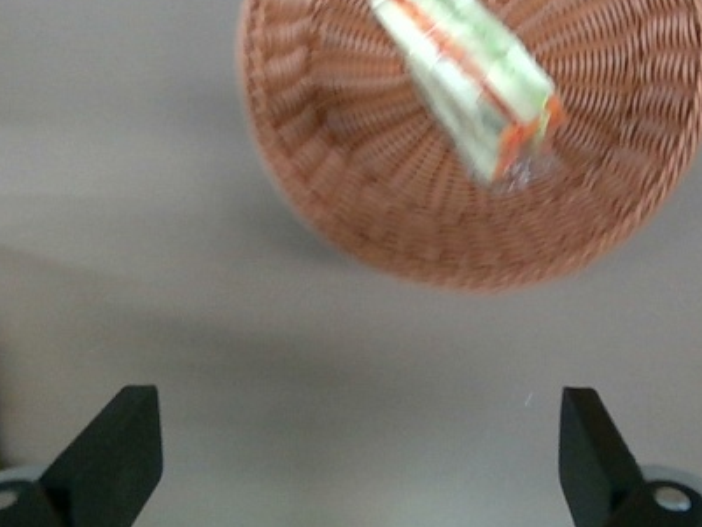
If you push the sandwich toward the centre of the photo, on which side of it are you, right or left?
Right.
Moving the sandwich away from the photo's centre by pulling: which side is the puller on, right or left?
Right.
